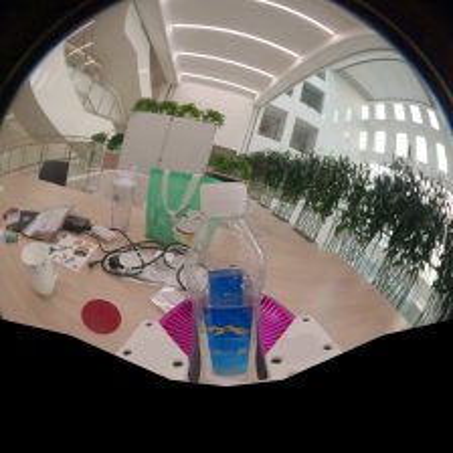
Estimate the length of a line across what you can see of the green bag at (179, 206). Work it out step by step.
Physical span ~ 21.9 cm
Endpoints: (174, 240), (185, 174)
Span in the image = sqrt((185 - 174)**2 + (240 - 174)**2) = 67 px
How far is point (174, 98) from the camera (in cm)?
578.9
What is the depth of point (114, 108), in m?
3.849
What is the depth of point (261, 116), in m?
5.960
